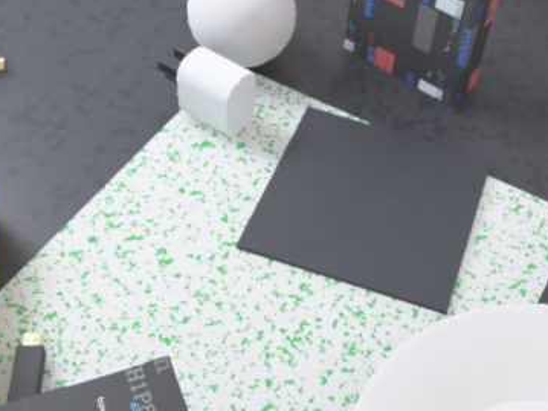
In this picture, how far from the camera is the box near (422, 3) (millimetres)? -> 480 mm
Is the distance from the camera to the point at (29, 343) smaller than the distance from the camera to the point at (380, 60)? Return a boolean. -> True
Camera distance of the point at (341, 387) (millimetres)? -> 392 mm
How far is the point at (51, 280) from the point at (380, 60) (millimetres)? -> 224 mm
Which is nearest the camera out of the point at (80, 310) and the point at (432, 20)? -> The point at (80, 310)
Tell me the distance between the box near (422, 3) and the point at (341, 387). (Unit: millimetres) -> 211 mm
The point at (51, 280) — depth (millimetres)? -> 424 mm
